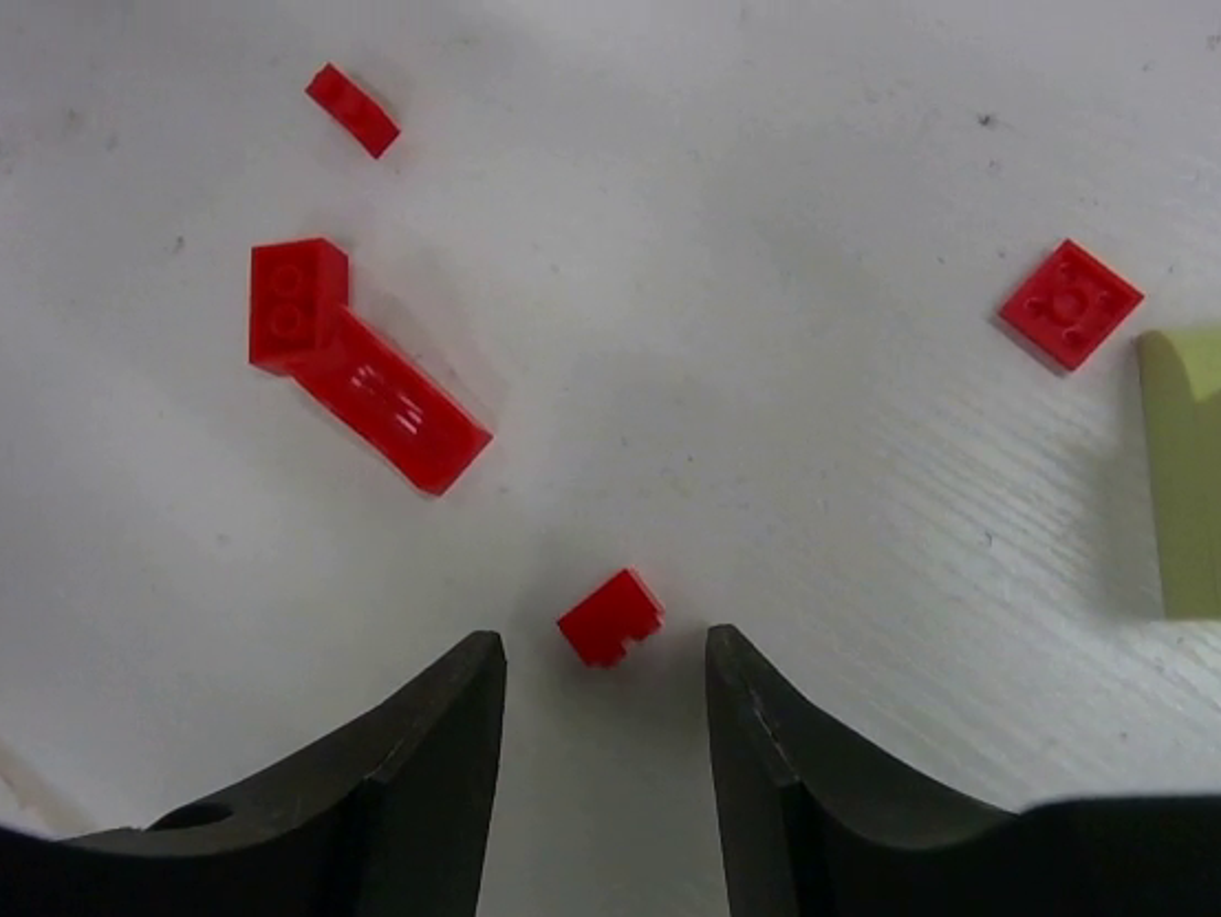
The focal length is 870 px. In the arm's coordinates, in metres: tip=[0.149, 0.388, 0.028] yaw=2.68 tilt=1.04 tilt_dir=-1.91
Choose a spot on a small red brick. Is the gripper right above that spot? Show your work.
Small red brick: pixel (611, 620)
Going straight down, the gripper lands at: (610, 648)
Offset right in the picture ≈ 0.001 m
Offset up in the picture ≈ 0.005 m
Picture right, in the arm's axes = (cos(yaw), sin(yaw)) = (cos(2.68), sin(2.68)) = (-0.895, 0.445)
Picture up, in the arm's axes = (-sin(yaw), cos(yaw)) = (-0.445, -0.895)
Move = offset right · picture right + offset up · picture up = 0.001 · (-0.895, 0.445) + 0.005 · (-0.445, -0.895) = (-0.003, -0.004) m
Target = tip + move = (0.149, 0.388) + (-0.003, -0.004) = (0.146, 0.384) m
Distance to move = √((-0.003)² + (-0.004)²) = 0.005 m
Lined up (within 0.02 m)? 0.005 < 0.02, so yes
